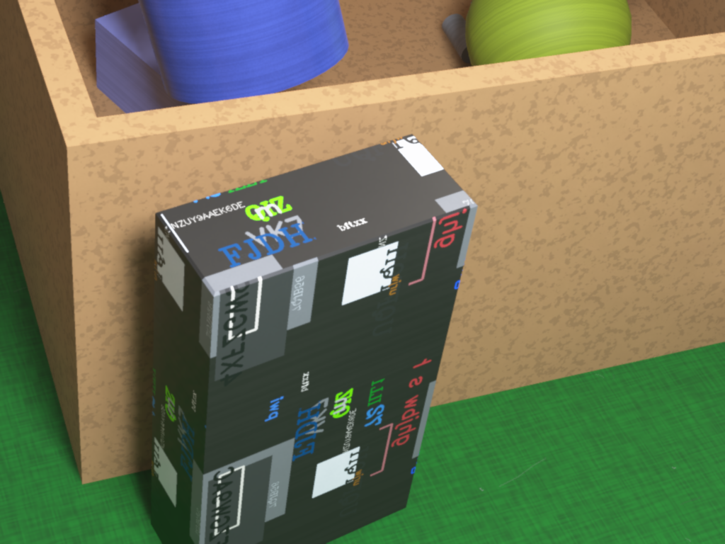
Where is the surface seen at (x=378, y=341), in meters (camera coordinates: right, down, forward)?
(0.005, 0.022, 0.448)

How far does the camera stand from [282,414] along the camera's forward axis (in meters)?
0.447

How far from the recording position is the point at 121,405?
50.6 cm

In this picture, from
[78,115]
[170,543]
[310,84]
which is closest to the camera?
[78,115]

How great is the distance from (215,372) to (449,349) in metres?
0.164

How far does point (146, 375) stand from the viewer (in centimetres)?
49.9

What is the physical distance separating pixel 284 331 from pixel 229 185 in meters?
0.058

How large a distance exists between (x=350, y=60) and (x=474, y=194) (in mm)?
264

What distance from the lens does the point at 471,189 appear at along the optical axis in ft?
1.609

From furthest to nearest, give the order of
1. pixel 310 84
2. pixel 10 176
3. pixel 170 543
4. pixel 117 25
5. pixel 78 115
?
pixel 310 84
pixel 117 25
pixel 10 176
pixel 170 543
pixel 78 115

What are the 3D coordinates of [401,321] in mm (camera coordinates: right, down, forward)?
(13, 16, 448)

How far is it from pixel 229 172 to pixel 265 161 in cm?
1.2

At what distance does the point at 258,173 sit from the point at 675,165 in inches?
6.69

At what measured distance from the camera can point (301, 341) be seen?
42.5cm

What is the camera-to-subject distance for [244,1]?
1.872 feet

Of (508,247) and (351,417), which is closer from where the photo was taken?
(351,417)

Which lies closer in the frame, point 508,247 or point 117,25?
point 508,247

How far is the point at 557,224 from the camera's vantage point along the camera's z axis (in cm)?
52.2

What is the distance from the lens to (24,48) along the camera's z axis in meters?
0.467

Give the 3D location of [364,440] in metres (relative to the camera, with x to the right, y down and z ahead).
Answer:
(0.001, 0.059, 0.487)

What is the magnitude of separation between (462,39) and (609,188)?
0.812ft

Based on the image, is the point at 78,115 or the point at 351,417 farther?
the point at 351,417

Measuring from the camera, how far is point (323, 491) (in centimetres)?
49.6
